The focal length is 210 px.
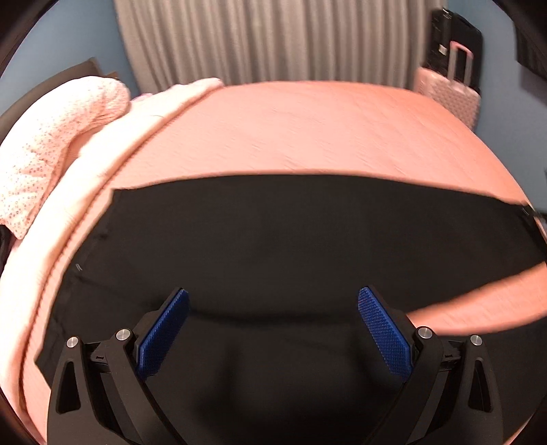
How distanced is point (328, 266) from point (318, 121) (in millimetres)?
399

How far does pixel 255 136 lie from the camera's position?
43.2cm

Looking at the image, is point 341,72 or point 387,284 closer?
point 387,284

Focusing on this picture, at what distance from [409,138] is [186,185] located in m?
0.495

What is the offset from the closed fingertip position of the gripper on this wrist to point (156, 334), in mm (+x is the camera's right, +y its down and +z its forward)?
(-50, 8, -58)

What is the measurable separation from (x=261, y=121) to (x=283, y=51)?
1050 mm

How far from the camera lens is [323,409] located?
0.122 metres

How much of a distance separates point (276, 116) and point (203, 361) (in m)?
0.543

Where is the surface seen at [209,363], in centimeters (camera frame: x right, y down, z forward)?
(-5.7, 11.4, 15.5)

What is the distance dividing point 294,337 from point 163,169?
0.393 metres

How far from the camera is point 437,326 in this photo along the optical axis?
0.152 m

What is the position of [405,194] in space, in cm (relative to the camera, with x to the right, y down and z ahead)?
(19.2, -5.5, 27.2)

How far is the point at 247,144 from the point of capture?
1.340ft

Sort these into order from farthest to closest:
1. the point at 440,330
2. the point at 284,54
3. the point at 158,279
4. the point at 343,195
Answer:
1. the point at 284,54
2. the point at 343,195
3. the point at 158,279
4. the point at 440,330

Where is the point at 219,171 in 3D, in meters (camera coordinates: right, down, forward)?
(-0.096, -0.104, 0.351)

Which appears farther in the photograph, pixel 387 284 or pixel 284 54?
pixel 284 54

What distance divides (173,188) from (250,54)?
1384 millimetres

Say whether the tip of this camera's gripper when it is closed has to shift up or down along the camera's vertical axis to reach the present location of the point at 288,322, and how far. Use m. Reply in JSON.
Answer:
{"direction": "down", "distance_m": 0.044}

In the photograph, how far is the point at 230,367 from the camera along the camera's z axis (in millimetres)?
153

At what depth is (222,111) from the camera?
1.947 ft

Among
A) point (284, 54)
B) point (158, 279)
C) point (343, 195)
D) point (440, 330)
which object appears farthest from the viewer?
point (284, 54)

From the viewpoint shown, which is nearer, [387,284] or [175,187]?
[387,284]

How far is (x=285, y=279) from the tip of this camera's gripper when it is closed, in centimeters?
7.3

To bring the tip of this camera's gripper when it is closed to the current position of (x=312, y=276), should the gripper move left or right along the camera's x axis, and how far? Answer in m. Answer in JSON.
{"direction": "right", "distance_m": 0.036}

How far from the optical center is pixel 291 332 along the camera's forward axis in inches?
6.75

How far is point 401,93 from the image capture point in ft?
2.305

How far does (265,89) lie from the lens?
747 millimetres
